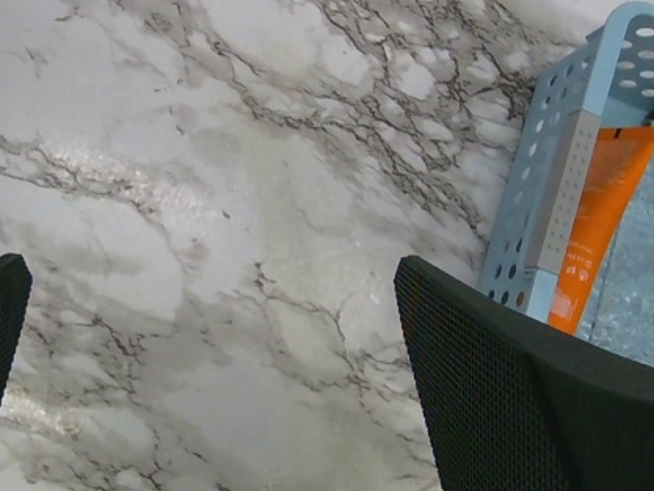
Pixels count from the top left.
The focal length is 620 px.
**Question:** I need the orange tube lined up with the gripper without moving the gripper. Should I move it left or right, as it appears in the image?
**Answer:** Left.

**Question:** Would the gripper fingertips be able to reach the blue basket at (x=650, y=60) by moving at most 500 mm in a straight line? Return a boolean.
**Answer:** True

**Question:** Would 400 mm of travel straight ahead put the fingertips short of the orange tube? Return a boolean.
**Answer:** False

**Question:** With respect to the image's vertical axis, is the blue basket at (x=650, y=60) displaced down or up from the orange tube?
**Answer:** Up.

